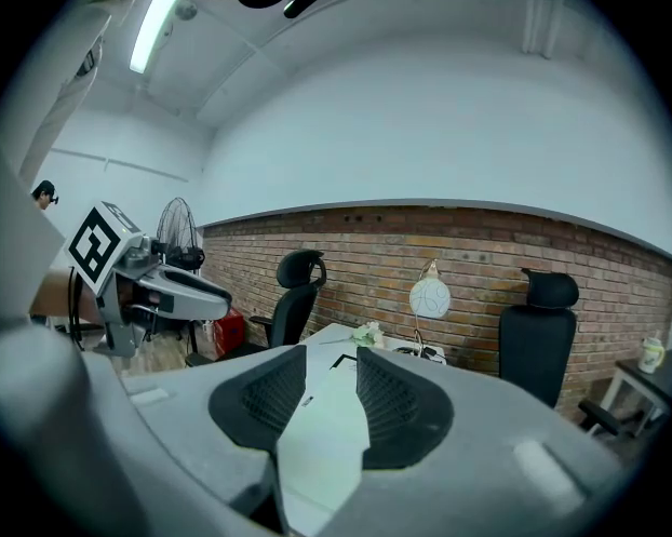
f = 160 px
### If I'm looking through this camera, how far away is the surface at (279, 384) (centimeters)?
Looks like 7.7 cm.

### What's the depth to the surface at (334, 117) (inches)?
That's 31.3 in.

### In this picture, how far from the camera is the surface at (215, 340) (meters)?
It's about 1.409 m away.

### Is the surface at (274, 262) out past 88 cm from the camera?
yep

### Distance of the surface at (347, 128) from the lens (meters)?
Depth: 0.759 m.

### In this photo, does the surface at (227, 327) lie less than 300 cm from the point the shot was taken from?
yep

